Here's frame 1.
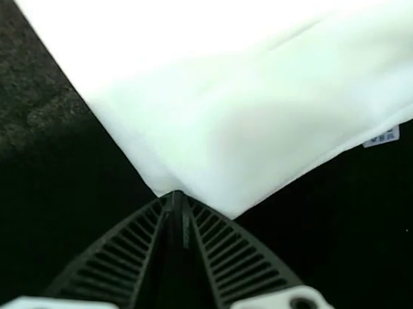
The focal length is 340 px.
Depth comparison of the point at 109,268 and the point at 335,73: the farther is the point at 335,73.
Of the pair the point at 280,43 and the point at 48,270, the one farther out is the point at 48,270.
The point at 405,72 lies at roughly 135 mm from the camera.
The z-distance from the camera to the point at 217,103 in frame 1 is 139 mm.
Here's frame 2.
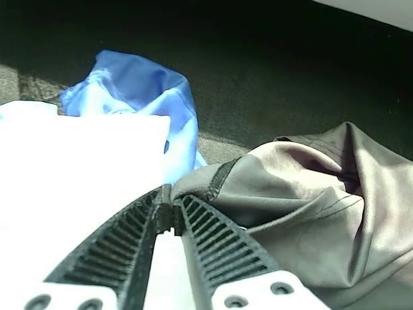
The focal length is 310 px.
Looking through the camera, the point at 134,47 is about 361 mm away.
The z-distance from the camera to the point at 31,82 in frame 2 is 349 mm.
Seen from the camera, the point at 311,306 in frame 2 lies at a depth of 73 mm.
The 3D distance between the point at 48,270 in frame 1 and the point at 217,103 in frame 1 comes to 119 mm.
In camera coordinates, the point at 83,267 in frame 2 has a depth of 85 mm.
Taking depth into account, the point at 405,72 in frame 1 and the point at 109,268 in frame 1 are 131 mm apart.
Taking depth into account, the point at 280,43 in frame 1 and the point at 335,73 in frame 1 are 25 mm apart.
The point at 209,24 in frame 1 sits 132 mm from the camera.
